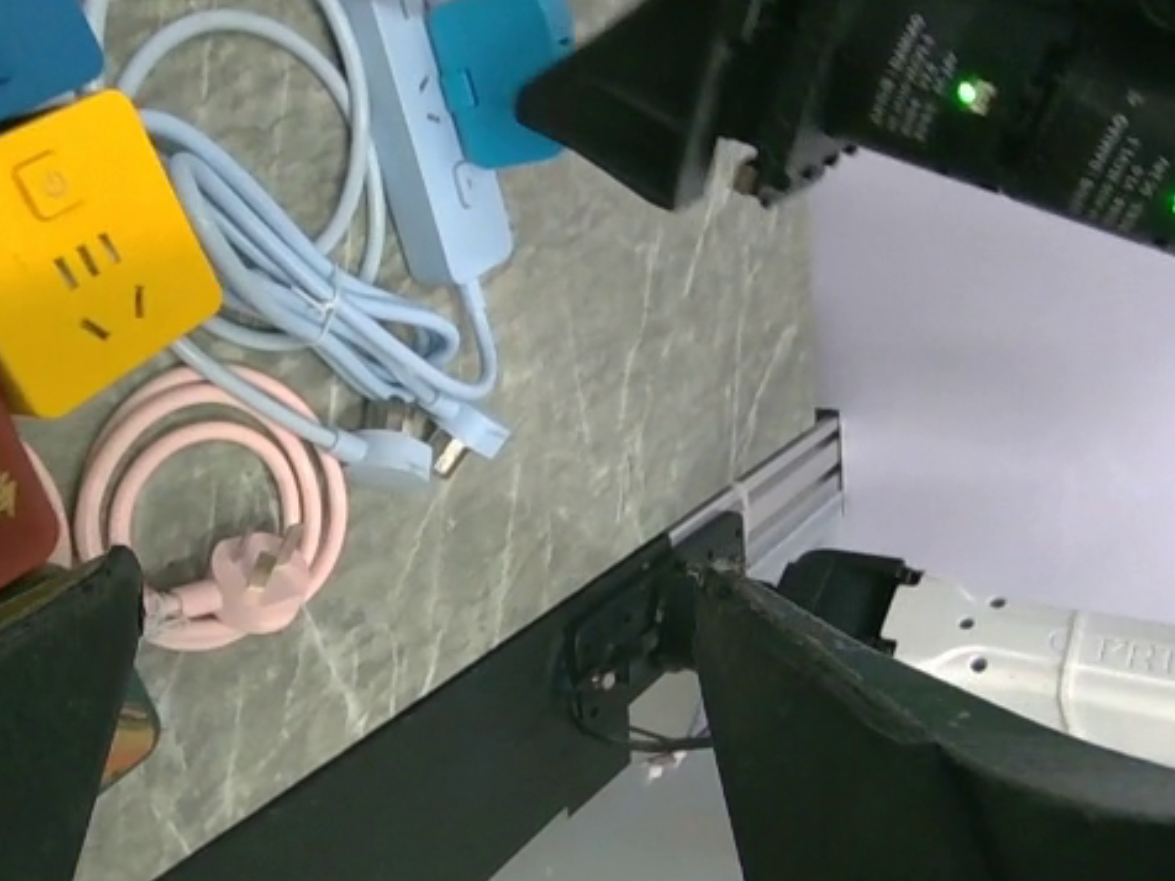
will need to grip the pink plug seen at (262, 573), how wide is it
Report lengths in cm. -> 3.4 cm
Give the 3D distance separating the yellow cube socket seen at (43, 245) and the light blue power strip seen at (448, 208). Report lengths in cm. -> 20.9 cm
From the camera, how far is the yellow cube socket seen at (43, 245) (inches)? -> 8.4 in
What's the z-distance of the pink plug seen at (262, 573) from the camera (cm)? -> 33.8 cm
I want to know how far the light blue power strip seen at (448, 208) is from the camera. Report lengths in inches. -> 15.6 in
